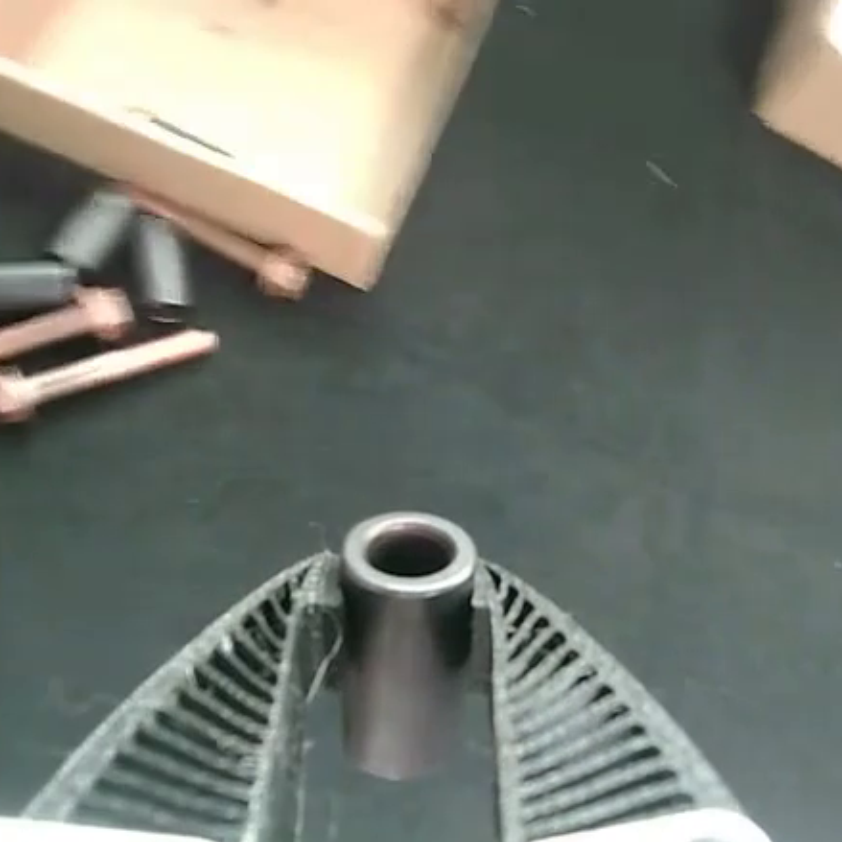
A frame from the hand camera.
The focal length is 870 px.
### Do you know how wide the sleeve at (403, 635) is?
roughly 0.7 inches

